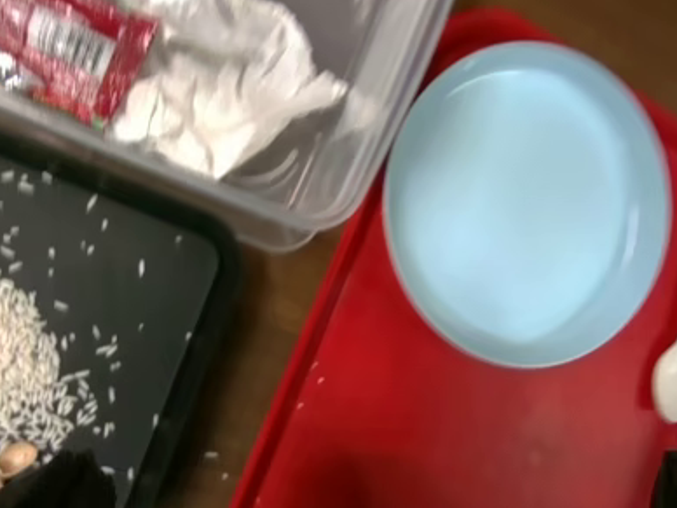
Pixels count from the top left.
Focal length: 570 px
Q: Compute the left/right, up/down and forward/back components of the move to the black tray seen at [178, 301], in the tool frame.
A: In gripper coordinates, the offset from the fingertips to the black tray seen at [178, 301] is 10.4 centimetres to the left, 6.6 centimetres down and 18.4 centimetres forward.
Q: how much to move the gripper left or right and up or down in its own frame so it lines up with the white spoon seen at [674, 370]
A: It's 19.2 centimetres to the right and 14.6 centimetres down.
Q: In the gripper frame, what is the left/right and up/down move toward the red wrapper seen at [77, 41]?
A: To center the red wrapper seen at [77, 41] on the tool axis, the gripper moves 13.0 centimetres to the left and 5.8 centimetres up.
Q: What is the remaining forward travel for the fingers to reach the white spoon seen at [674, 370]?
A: That'd be 23.6 centimetres.
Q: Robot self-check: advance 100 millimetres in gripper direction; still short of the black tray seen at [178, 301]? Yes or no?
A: yes
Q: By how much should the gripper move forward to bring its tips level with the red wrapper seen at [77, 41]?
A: Close to 18.9 centimetres.
